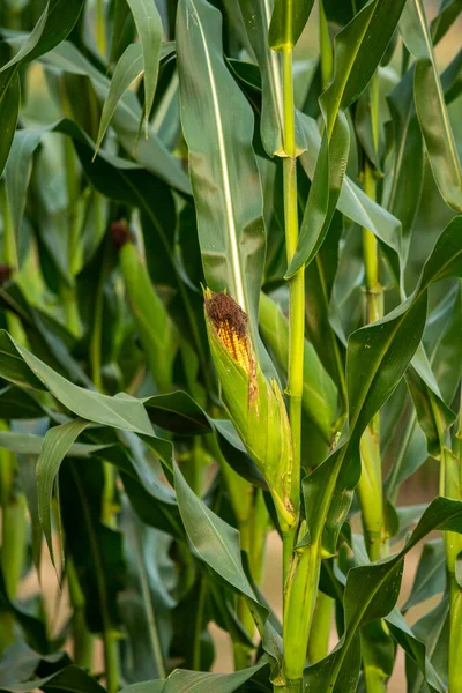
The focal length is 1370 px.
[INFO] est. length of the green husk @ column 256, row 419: 0.24m.
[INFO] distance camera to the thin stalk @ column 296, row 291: 1.38m.
